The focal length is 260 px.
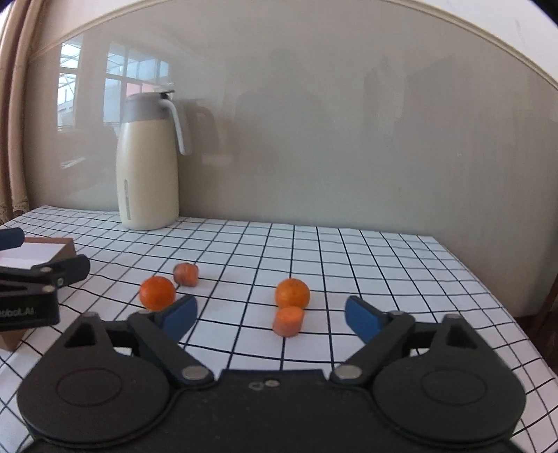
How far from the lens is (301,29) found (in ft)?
1.329

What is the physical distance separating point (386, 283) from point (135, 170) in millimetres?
470

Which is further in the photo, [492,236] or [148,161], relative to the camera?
[492,236]

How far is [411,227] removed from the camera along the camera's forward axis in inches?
21.17

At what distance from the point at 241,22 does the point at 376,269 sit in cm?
55.7

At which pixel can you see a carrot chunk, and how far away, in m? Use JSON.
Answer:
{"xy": [288, 321], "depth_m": 0.243}

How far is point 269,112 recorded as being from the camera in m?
0.481

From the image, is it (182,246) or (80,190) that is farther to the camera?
(80,190)

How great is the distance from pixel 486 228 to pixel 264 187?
0.581m

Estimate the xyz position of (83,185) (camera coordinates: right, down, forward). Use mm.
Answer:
(-535, -148, 575)

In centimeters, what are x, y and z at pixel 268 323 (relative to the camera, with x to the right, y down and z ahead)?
(-0.6, 9.2, 27.0)

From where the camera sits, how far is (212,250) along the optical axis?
1.383 feet

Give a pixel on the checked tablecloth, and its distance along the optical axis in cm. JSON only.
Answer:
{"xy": [348, 257], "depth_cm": 42.4}

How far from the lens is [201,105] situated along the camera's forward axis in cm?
48.5

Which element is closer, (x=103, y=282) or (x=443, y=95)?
(x=103, y=282)

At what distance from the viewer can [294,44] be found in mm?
420

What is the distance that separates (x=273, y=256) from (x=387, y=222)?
290 mm

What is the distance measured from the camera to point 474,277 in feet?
1.197

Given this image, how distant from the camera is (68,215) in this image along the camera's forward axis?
0.530 m
